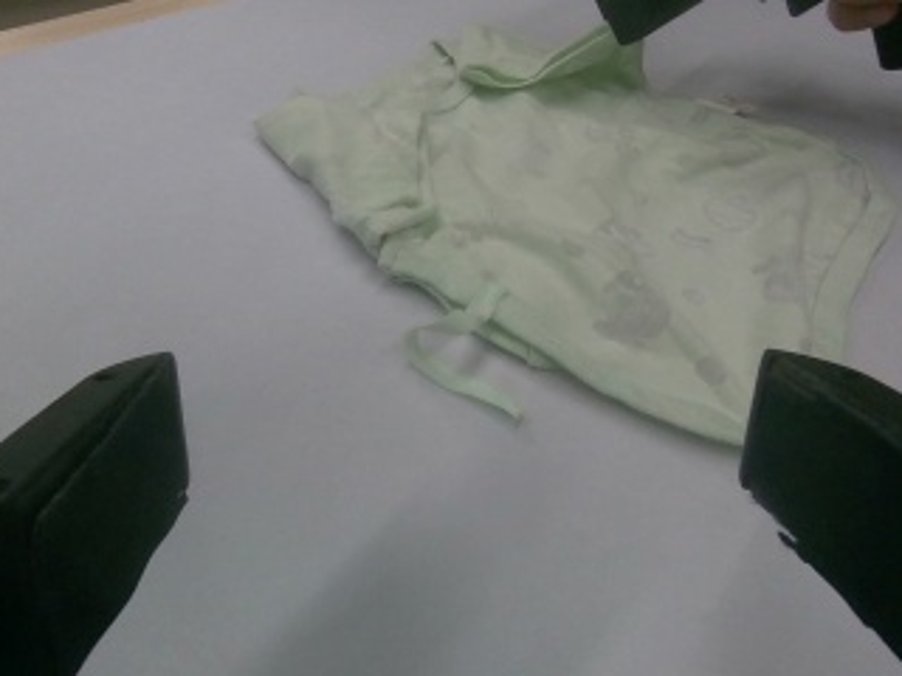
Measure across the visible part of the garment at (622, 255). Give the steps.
Real size ≈ 22.4 cm
Edges: (303, 96), (825, 357)
Size in pixels = sqrt((825 - 303)^2 + (357 - 96)^2) = 584 px
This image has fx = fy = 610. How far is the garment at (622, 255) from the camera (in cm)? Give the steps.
Distance = focal length * real size / size in pixels = 610 * 22.4 / 584 = 23.4 cm
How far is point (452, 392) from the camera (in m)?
0.18
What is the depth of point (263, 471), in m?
0.16
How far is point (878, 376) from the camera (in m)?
0.19
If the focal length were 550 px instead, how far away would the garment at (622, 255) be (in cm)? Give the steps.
Distance = focal length * real size / size in pixels = 550 * 22.4 / 584 = 21.1 cm
